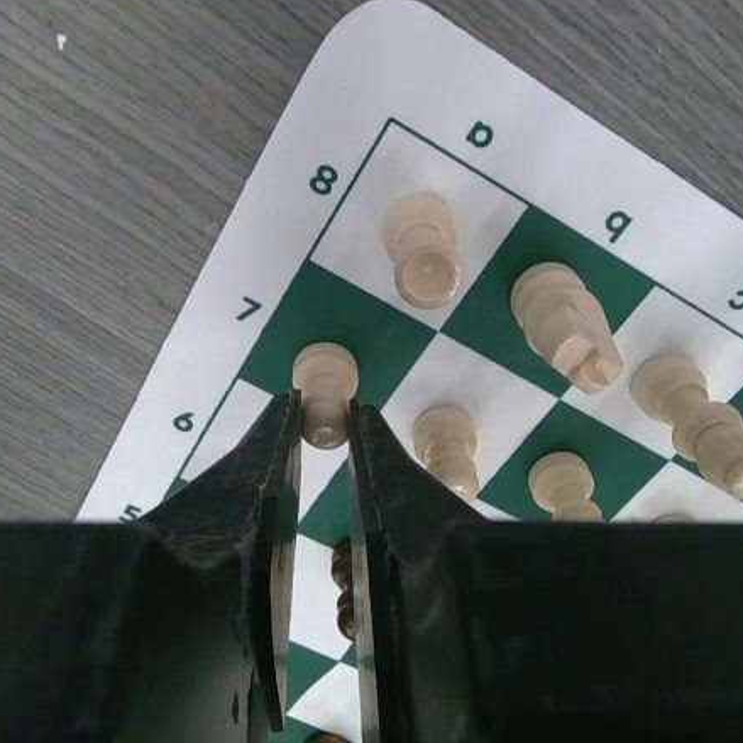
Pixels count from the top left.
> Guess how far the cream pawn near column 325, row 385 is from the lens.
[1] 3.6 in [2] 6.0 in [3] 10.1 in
[2]
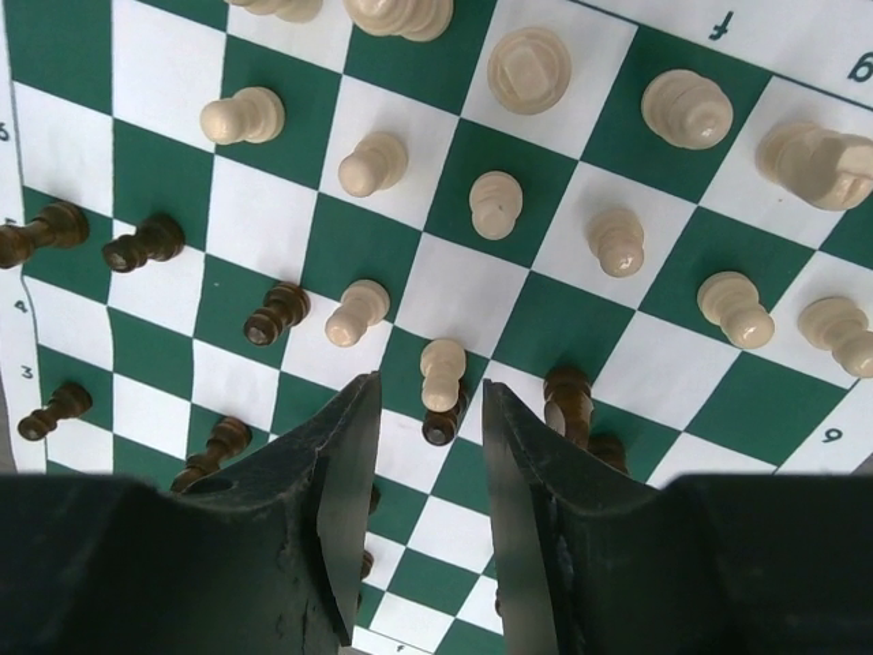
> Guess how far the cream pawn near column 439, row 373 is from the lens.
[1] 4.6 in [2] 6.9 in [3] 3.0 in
[2]
